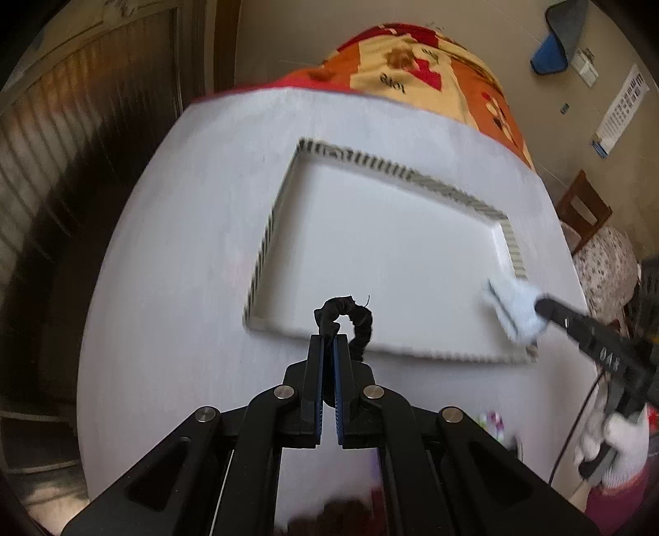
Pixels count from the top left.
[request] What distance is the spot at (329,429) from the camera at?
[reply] approx. 18.0 cm
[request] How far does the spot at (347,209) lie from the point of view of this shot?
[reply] approx. 27.9 cm
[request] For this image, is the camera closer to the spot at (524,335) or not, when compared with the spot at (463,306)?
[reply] yep
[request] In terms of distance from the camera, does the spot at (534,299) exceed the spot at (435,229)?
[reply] nope
